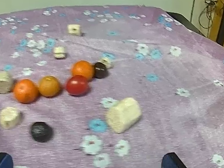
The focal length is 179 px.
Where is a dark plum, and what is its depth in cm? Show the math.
Position in the image: (41, 132)
Endpoints: (29, 132), (53, 132)
Size in the image = 53 − 29 = 24 px
Actual size ≈ 2.6 cm
Distance from the camera = focal length × actual size ÷ size in the image = 179 × 2.6 ÷ 24 = 19.4 cm
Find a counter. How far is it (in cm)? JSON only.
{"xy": [189, 92], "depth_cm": 23.3}
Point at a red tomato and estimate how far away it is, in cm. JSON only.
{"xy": [76, 85], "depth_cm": 23.6}
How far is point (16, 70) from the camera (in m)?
0.30
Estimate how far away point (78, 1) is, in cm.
114.2
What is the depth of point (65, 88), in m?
0.24
